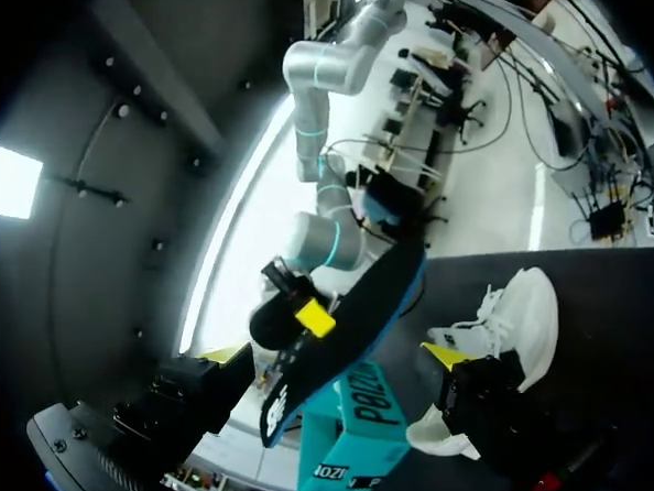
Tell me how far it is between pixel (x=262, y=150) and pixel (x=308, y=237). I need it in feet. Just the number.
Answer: 10.2
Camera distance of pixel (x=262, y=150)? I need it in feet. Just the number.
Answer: 10.2
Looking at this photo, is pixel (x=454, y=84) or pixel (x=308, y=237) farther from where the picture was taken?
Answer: pixel (x=454, y=84)
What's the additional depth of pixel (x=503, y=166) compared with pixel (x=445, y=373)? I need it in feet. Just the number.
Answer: 4.6
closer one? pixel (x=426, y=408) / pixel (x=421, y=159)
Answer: pixel (x=426, y=408)
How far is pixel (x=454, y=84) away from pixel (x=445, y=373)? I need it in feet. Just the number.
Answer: 10.7
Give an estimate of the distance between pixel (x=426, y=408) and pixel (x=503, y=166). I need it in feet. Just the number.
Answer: 6.5
